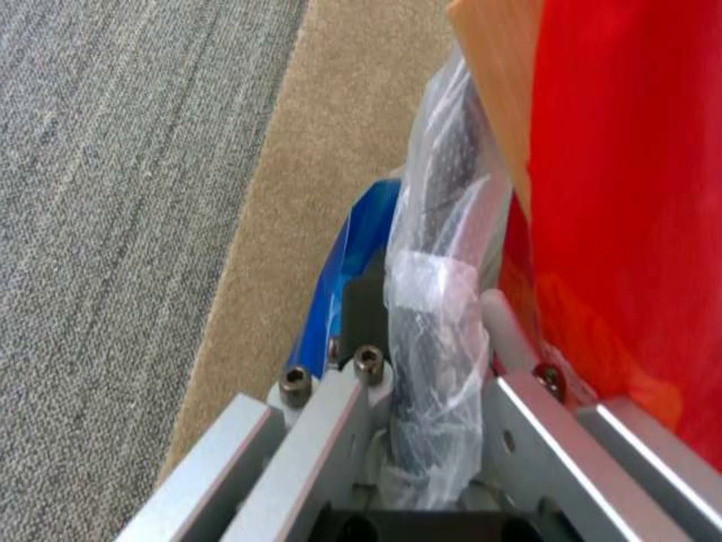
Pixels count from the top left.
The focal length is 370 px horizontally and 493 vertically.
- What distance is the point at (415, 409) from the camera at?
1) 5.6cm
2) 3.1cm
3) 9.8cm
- 3
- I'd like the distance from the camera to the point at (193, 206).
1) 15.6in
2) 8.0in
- 1
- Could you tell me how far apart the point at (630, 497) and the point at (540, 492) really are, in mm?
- 17mm
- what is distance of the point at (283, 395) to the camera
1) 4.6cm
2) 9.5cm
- 2
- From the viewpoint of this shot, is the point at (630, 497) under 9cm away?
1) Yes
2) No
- 1
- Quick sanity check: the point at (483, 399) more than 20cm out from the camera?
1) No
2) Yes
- 1
